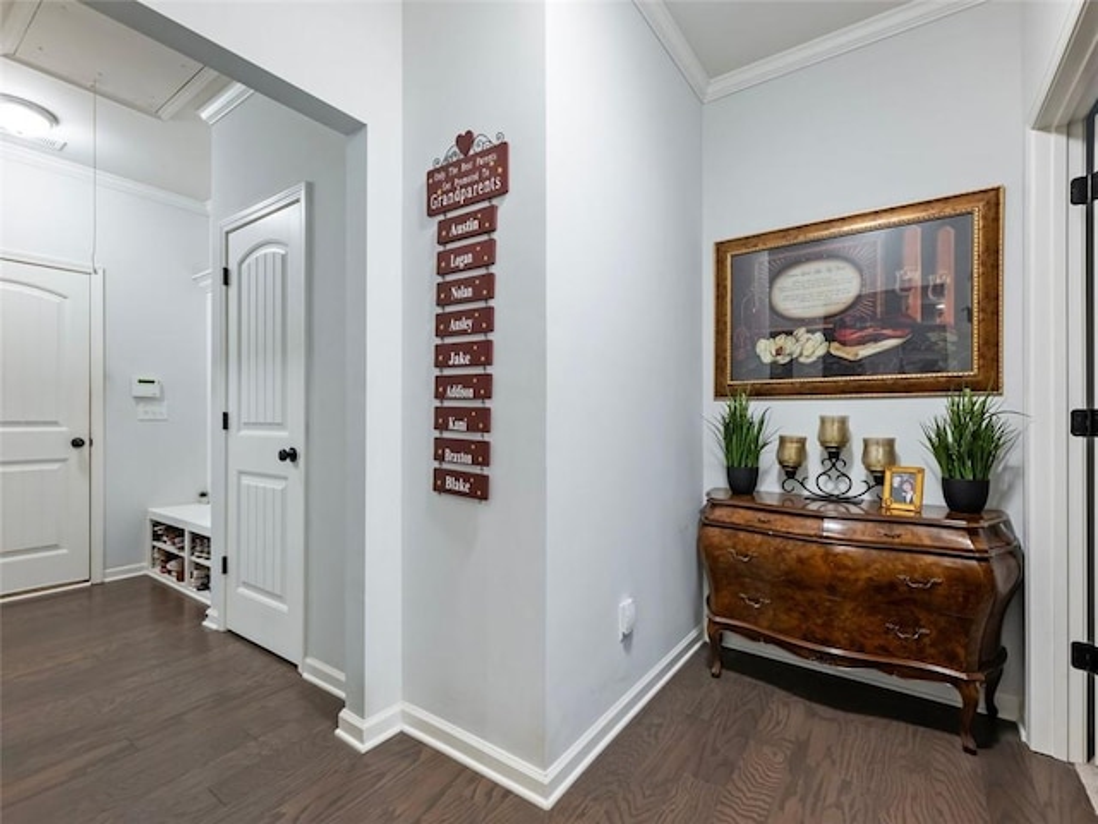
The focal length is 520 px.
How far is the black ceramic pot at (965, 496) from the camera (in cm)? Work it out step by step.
Edges: (941, 491), (989, 491)
Actual size ~ 16.8 cm
Apparent size = 989 - 941 = 48 px
Depth = focal length * actual size / apparent size = 520 * 16.8 / 48 = 182.0 cm
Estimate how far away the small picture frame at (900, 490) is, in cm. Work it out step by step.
Edges: (903, 466), (903, 514)
Actual size ~ 17.8 cm
Apparent size = 514 - 466 = 48 px
Depth = focal length * actual size / apparent size = 520 * 17.8 / 48 = 192.8 cm
